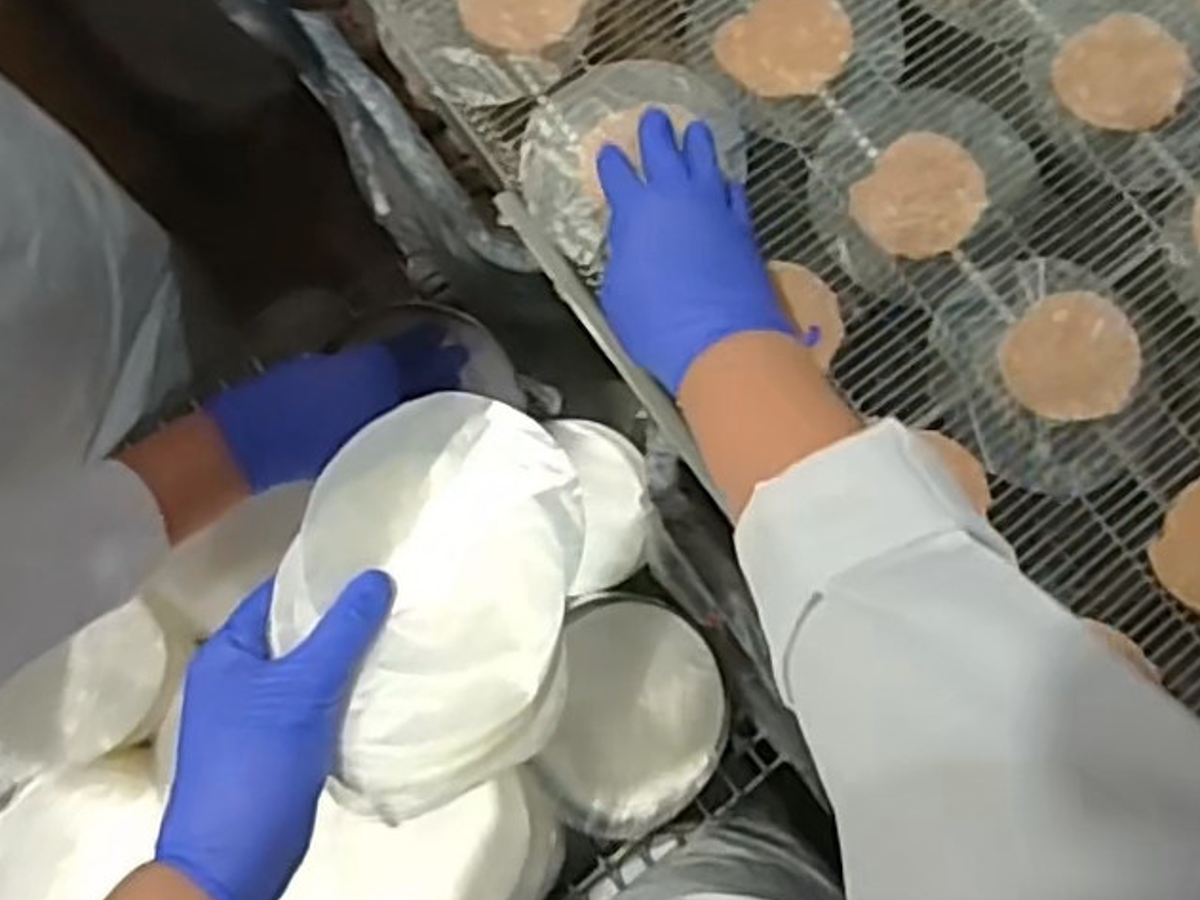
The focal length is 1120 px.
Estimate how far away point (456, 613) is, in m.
0.46
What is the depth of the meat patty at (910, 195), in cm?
60.1
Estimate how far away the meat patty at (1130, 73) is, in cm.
62.0
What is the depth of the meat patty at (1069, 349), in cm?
57.8
